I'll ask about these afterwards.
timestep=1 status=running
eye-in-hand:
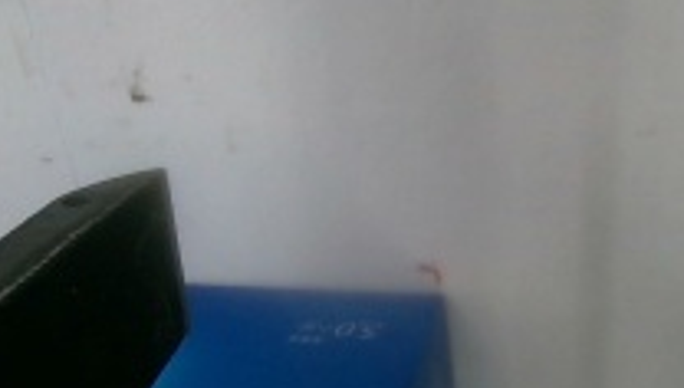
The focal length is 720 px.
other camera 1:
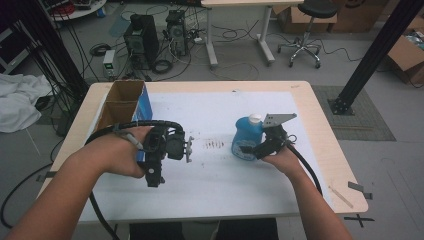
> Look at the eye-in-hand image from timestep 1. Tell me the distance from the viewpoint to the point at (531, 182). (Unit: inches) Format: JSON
{"estimate_in": 10.1}
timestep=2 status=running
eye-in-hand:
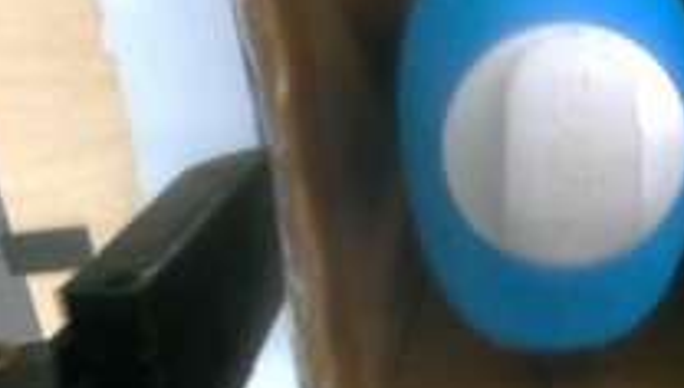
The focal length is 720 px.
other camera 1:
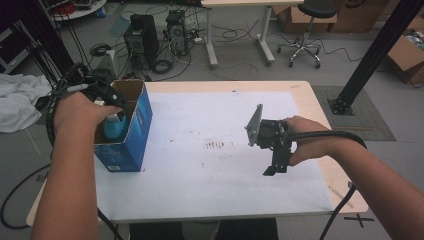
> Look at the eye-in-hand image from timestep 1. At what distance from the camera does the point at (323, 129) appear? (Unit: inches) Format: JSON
{"estimate_in": 10.9}
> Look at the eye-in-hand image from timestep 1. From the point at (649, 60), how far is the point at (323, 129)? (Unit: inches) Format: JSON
{"estimate_in": 4.8}
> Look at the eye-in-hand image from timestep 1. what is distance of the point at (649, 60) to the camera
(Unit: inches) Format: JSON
{"estimate_in": 8.9}
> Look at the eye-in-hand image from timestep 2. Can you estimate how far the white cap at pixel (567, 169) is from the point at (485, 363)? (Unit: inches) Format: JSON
{"estimate_in": 4.4}
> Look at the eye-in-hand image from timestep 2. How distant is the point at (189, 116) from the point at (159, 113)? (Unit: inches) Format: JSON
{"estimate_in": 0.5}
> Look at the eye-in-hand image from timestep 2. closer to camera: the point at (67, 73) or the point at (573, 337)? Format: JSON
{"estimate": "point at (573, 337)"}
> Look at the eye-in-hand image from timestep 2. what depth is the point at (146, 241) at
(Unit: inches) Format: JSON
{"estimate_in": 3.3}
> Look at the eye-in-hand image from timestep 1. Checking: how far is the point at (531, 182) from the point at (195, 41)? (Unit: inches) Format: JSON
{"estimate_in": 5.4}
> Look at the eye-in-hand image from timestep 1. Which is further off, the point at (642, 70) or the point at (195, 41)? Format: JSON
{"estimate": "point at (195, 41)"}
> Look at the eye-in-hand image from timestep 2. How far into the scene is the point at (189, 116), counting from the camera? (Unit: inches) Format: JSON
{"estimate_in": 12.5}
